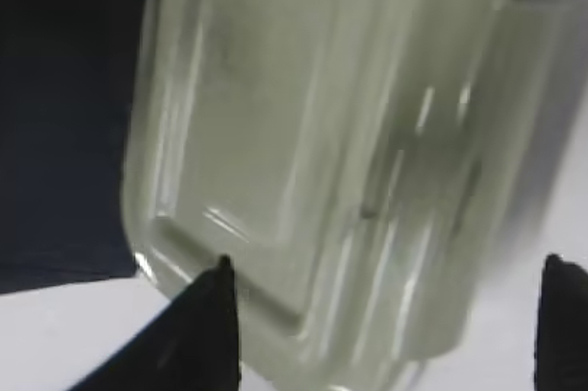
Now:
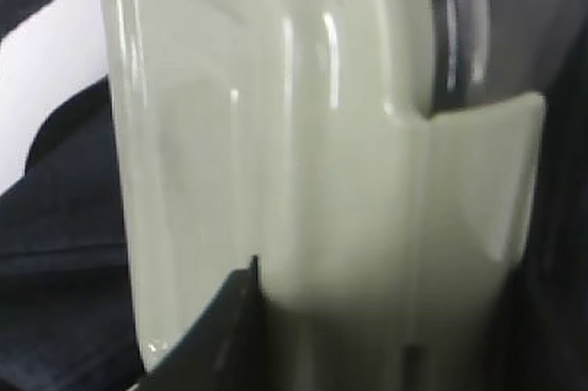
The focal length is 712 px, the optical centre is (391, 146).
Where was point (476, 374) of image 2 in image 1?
moved
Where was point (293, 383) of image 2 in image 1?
moved
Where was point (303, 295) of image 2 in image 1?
moved
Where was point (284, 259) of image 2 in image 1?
moved
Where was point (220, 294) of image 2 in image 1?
on the gripper
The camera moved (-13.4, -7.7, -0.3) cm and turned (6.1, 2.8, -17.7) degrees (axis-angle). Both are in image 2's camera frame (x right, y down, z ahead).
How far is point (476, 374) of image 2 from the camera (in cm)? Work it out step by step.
Same point in image 1: it moved, so can't triangulate
Estimated depth: about 10.6 cm
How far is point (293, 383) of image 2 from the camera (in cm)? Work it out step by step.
Same point in image 1: it moved, so can't triangulate
Estimated depth: about 10.4 cm
